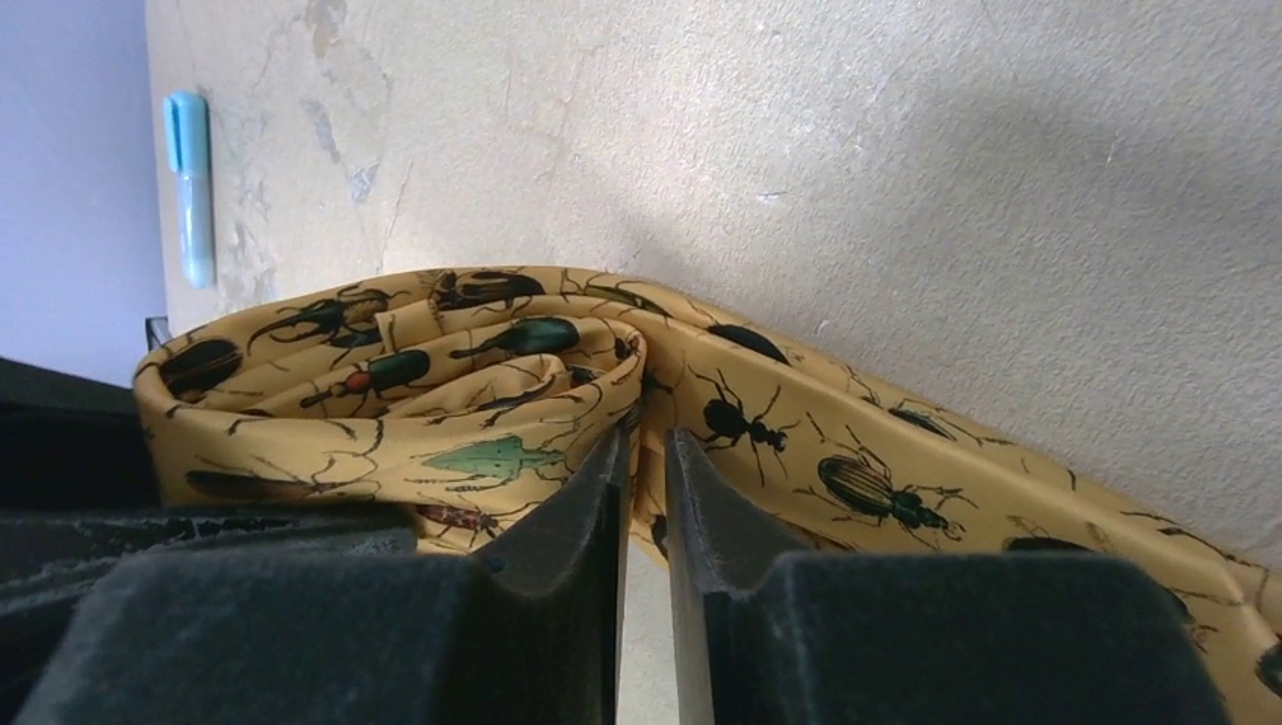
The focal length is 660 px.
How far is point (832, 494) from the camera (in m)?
0.12
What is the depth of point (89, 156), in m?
0.47
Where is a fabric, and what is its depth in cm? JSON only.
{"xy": [421, 391], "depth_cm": 14.2}
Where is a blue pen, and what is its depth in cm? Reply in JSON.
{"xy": [185, 104], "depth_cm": 37.0}
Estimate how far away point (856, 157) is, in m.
0.12
